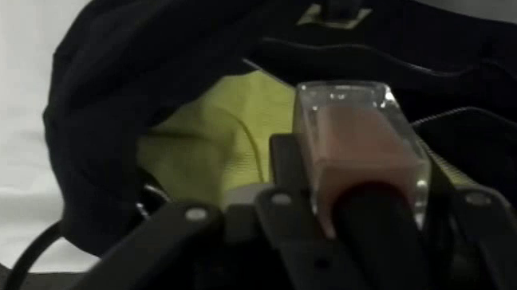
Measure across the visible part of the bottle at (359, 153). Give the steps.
Actual span ~ 2.9 cm
Endpoints: (303, 161), (422, 145)
Span in the image = sqrt((422 - 303)**2 + (161 - 145)**2) = 120 px
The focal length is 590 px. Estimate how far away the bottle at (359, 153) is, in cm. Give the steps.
Distance from the camera = focal length * actual span / span in the image = 590 * 2.9 / 120 = 14.3 cm
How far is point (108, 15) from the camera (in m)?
0.32
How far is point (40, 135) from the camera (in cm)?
42.1
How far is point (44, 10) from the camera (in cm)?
37.1
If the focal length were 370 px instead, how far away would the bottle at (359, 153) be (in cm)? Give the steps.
Distance from the camera = focal length * actual span / span in the image = 370 * 2.9 / 120 = 8.9 cm
